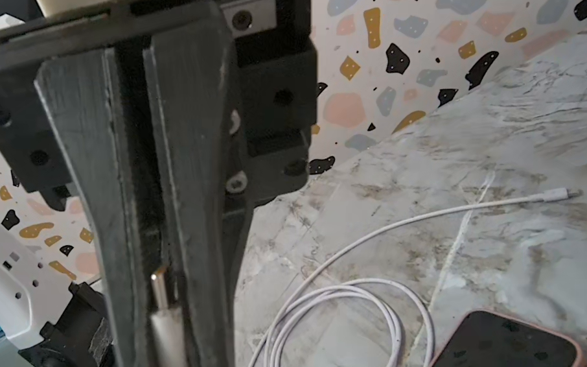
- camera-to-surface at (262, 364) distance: 0.429 meters
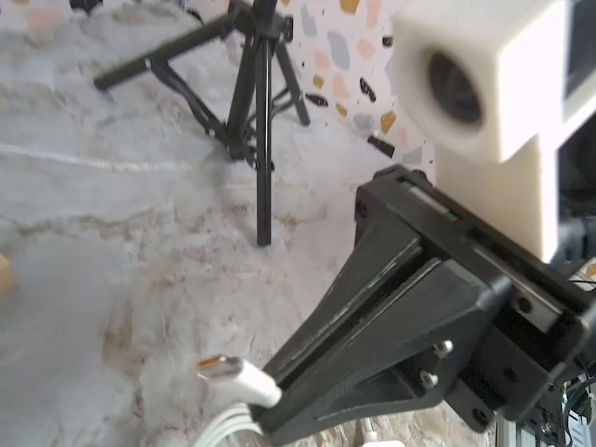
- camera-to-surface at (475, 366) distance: 0.133 meters
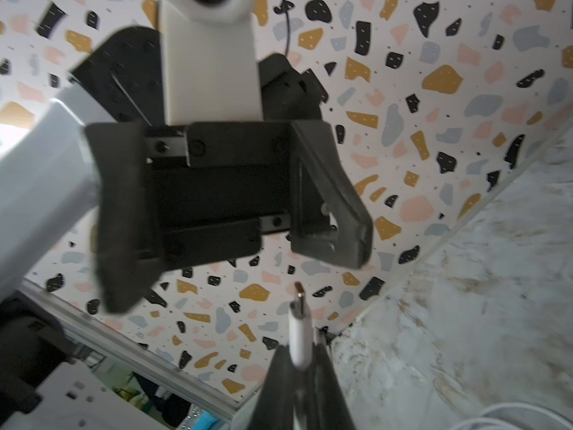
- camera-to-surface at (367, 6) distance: 0.382 meters
